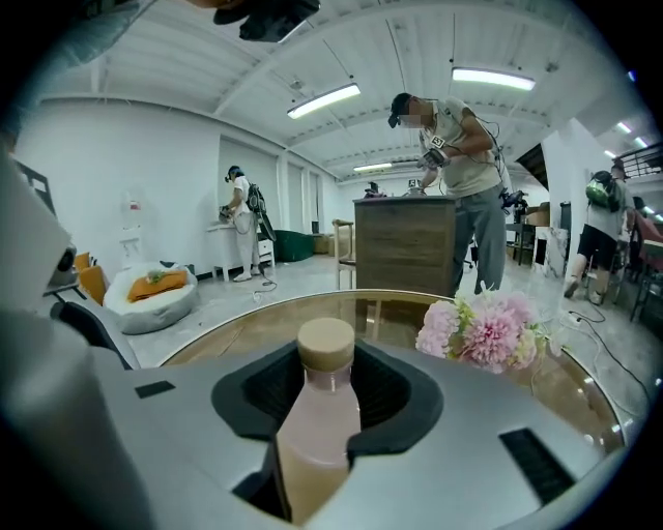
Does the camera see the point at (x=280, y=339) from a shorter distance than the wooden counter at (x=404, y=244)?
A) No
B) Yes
B) Yes
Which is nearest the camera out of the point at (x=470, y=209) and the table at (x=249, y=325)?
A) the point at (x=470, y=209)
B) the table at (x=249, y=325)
B) the table at (x=249, y=325)
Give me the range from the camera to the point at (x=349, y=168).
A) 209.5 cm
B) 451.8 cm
B) 451.8 cm
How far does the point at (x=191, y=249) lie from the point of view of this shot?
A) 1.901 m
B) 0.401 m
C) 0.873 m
A) 1.901 m
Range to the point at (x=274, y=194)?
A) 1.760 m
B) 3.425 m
B) 3.425 m
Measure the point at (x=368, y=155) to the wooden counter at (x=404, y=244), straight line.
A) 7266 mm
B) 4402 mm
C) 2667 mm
B) 4402 mm
